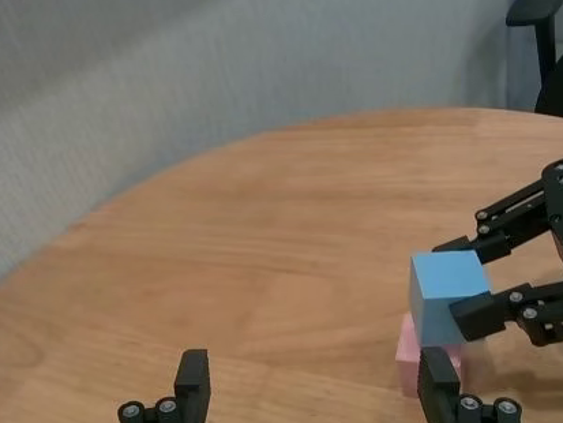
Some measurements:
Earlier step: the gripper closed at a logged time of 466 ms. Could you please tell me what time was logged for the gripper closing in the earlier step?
466 ms
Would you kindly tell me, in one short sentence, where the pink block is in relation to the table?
The pink block is on the wooden table.
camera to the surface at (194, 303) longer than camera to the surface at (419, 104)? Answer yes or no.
No.
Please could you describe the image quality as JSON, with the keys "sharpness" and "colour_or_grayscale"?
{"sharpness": "slightly soft", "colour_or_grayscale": "colour"}
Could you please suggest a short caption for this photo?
Robot grippers stacking coloured blocks
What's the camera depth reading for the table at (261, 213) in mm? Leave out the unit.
439
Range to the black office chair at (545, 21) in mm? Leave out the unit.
1024
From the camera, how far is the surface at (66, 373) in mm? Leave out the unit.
348
